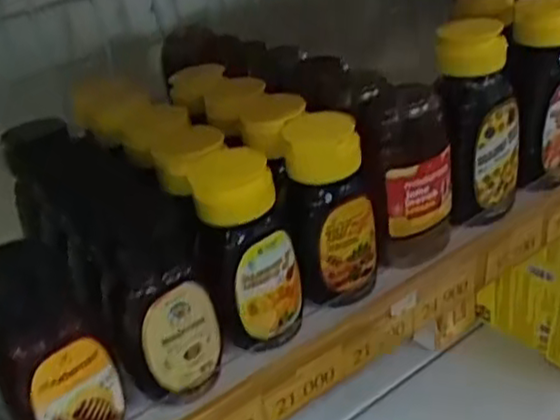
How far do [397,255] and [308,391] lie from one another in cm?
9.4

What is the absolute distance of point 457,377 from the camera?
2.314ft

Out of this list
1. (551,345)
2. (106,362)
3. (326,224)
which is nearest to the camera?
(106,362)

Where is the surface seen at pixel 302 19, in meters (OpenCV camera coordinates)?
(0.021, -0.176, 0.645)

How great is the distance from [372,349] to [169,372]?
11.6 cm

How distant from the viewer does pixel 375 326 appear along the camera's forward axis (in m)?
0.377

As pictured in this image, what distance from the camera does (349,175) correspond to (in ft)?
1.172

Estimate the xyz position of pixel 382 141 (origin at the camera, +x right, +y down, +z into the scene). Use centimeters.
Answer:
(5.4, -3.7, 37.0)

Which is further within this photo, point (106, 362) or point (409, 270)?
point (409, 270)

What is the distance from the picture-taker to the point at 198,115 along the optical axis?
43.0 cm

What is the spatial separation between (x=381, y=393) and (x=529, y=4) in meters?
0.378

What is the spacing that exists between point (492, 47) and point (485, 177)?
0.079 m

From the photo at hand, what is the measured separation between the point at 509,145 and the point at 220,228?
0.624 feet

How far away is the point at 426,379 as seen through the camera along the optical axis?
68.3cm

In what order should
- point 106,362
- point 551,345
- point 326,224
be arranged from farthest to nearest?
point 551,345, point 326,224, point 106,362

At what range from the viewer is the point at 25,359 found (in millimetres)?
294

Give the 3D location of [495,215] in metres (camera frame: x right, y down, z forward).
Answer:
(0.135, 0.003, 0.432)

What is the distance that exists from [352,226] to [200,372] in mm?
107

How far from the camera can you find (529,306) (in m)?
0.643

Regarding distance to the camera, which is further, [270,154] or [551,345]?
[551,345]

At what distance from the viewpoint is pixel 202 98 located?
1.380 ft

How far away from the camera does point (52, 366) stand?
29.3 centimetres

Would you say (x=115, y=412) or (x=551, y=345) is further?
(x=551, y=345)
